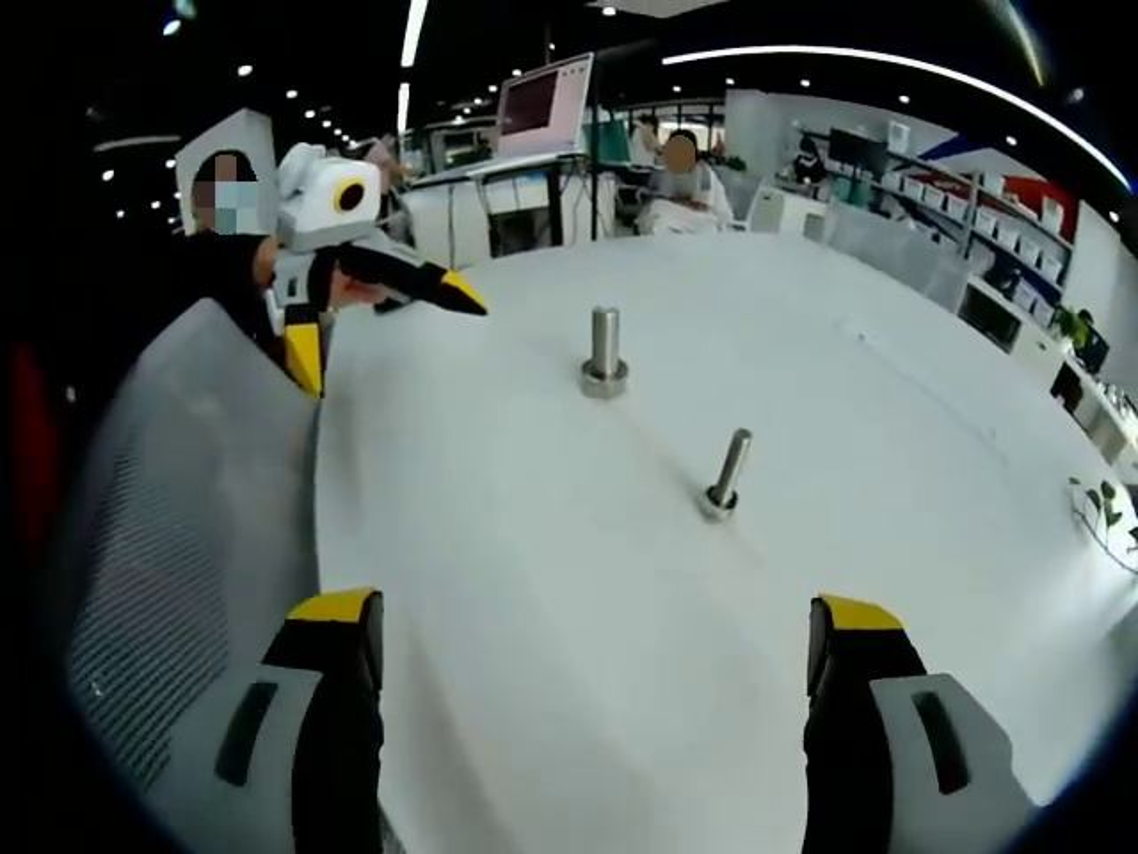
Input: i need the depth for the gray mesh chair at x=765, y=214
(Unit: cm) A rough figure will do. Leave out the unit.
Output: 257
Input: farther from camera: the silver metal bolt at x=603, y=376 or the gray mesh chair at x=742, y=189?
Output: gray mesh chair
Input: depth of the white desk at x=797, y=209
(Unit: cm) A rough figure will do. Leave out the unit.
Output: 249
